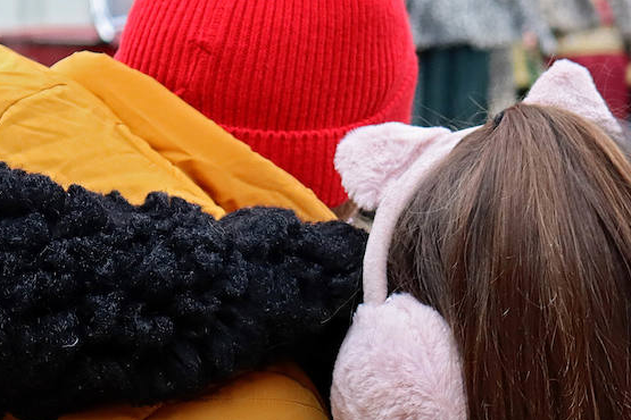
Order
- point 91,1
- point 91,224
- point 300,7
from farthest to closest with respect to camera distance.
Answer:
point 91,1 > point 300,7 > point 91,224

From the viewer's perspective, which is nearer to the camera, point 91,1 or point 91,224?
point 91,224

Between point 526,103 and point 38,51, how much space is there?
10178 millimetres

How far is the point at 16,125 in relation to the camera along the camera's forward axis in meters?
1.59

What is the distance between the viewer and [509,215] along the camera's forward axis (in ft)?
5.26

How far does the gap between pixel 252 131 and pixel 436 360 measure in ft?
1.07

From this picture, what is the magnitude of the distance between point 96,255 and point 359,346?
0.89ft

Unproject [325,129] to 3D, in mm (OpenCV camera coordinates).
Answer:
(10, -78, 1824)

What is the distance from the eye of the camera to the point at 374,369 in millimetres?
1598

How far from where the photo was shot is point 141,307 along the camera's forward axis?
146 cm

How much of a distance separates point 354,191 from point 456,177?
0.11 metres

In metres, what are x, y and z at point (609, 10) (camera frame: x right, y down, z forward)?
(1.64, -1.11, 10.41)

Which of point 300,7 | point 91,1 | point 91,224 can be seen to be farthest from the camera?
point 91,1

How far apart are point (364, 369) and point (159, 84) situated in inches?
13.0

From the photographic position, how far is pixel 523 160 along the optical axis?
1.63m

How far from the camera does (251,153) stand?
5.60 ft

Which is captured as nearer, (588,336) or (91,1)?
(588,336)

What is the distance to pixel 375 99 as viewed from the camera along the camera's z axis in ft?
6.12

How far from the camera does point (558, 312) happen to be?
1.60 meters

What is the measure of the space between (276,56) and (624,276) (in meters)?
0.39

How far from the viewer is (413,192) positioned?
1.67m

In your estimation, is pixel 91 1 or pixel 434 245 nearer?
pixel 434 245

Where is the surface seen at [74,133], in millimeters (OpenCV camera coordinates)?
(-209, -67, 1614)
